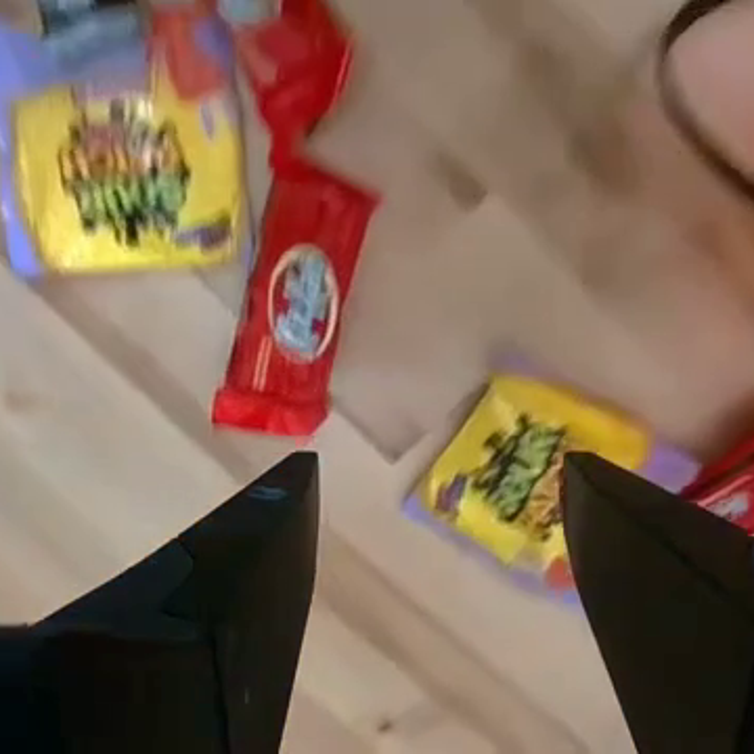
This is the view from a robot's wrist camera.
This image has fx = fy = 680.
Would you say the flat red candy bar at <294, 292> is left or right of the gripper?
Options: left | right
left
fingers -> the purple wrapper at <118, 164>: lateral, vertical, depth?
Options: right by 10 centimeters / down by 4 centimeters / forward by 13 centimeters | right by 10 centimeters / up by 4 centimeters / forward by 13 centimeters | left by 10 centimeters / up by 4 centimeters / forward by 13 centimeters | left by 10 centimeters / down by 4 centimeters / forward by 13 centimeters
left by 10 centimeters / up by 4 centimeters / forward by 13 centimeters
Left of the end effector or right of it, where's the yellow packet at <518, 470>?
Options: right | left
right
If we only count the gripper's forward direction, how far is the yellow packet at <518, 470> from the fingertips?
Options: 3 centimeters | 6 centimeters | 10 centimeters
10 centimeters
